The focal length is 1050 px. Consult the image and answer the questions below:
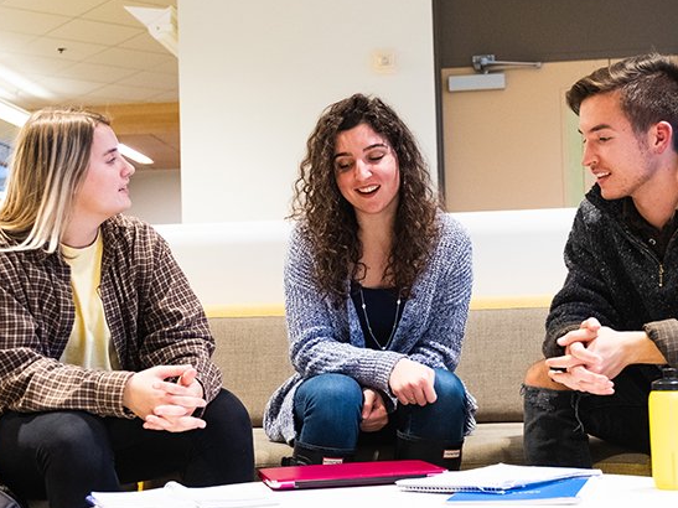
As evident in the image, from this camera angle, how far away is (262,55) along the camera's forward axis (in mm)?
5438

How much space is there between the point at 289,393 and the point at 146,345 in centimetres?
34

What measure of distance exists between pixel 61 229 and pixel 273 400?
2.06 feet

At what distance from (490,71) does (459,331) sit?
3328 millimetres

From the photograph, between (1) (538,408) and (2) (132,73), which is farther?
(2) (132,73)

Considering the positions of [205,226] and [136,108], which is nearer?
[205,226]

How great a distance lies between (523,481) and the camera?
1488 millimetres

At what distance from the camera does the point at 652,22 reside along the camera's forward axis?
5.54m

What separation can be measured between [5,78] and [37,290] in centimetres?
770

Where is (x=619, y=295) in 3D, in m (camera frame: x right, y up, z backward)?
(0.62, -0.09, -2.29)

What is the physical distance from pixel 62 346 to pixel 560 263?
1543mm

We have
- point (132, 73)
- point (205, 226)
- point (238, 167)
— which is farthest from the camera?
point (132, 73)

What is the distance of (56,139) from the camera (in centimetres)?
236

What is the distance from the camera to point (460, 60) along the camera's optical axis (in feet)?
18.4

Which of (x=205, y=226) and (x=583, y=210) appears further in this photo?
(x=205, y=226)

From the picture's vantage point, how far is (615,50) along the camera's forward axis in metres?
5.58

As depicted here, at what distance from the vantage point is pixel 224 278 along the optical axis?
3.27m

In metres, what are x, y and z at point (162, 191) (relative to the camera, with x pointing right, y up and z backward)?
(-2.35, 0.84, -14.12)

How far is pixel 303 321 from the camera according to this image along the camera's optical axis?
8.11ft

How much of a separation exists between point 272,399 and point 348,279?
341 millimetres

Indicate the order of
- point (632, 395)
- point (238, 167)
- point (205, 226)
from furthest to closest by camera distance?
point (238, 167) > point (205, 226) > point (632, 395)

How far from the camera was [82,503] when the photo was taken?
1924 mm

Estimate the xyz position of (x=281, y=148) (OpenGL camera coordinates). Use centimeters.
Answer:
(-29, 54, -537)
